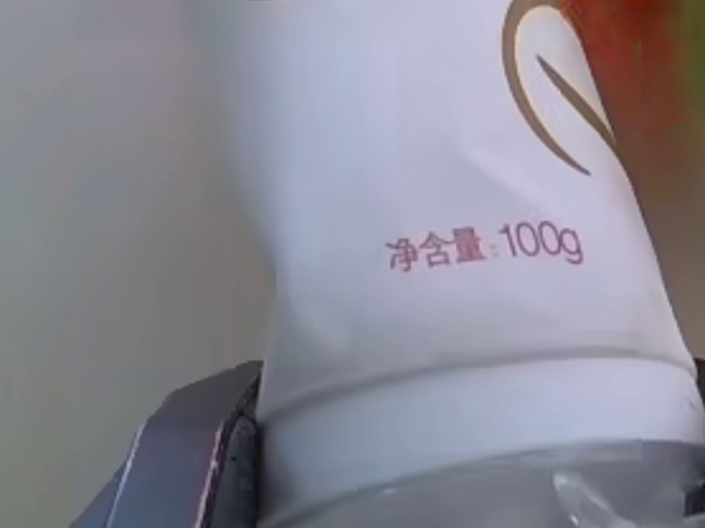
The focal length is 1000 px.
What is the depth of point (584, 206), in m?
0.085
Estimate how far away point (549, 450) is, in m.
0.073
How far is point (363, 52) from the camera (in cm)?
9.0
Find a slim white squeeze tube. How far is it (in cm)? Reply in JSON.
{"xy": [485, 422], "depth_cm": 7.4}
